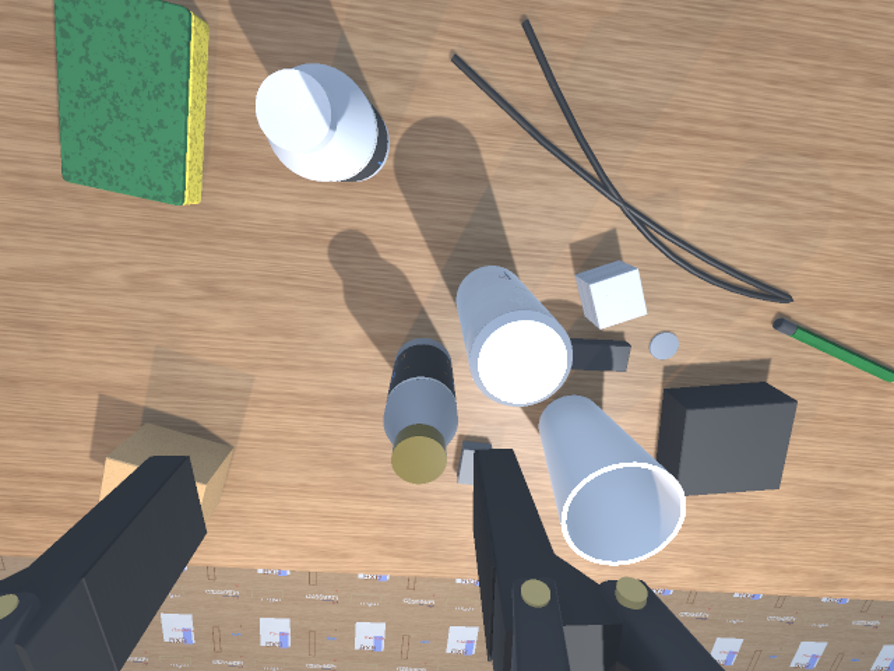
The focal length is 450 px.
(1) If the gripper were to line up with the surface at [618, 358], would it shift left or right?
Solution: Right.
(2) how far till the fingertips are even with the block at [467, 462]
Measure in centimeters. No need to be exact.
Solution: 23 cm.
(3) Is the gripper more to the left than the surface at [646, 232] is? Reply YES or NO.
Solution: YES.
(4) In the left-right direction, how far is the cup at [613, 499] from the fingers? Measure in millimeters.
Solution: 158 mm to the right.
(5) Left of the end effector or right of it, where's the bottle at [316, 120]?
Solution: Left.
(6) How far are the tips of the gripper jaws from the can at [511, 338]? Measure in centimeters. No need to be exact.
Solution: 13 cm.
